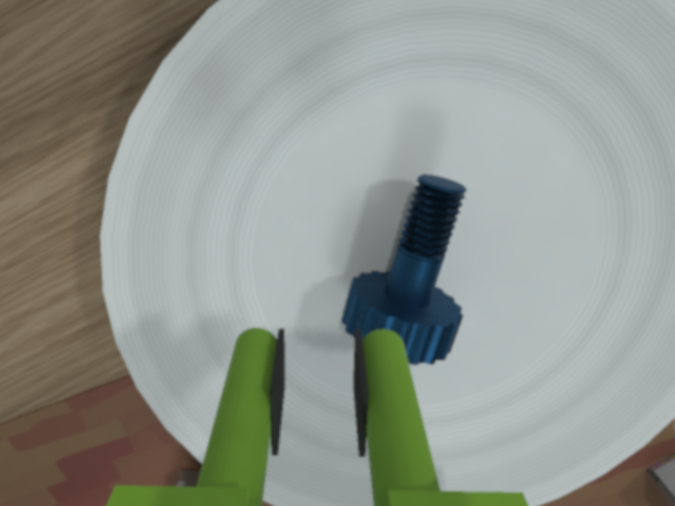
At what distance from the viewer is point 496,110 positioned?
188mm

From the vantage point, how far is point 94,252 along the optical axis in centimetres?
20.0

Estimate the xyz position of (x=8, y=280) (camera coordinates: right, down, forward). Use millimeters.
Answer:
(-120, 10, 201)

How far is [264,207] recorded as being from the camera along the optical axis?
0.19m

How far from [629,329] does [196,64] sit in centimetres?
18.2

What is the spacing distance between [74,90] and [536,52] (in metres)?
0.15

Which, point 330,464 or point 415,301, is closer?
point 415,301

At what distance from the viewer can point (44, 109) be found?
17.9 centimetres

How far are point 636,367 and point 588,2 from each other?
13.5 cm

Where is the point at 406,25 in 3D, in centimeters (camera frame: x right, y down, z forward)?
(2.1, -6.9, 16.8)

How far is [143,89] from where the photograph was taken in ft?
0.59

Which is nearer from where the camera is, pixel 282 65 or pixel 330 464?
pixel 282 65

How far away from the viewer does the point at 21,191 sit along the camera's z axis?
18.9 centimetres

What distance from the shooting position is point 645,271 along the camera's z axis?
0.691ft

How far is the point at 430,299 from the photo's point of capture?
18.8 centimetres

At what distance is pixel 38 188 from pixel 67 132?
0.02m

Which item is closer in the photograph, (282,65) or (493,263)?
(282,65)

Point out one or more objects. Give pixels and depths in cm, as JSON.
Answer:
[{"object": "bolt", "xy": [414, 279], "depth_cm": 18.0}, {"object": "plate", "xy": [483, 97], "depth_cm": 18.6}]
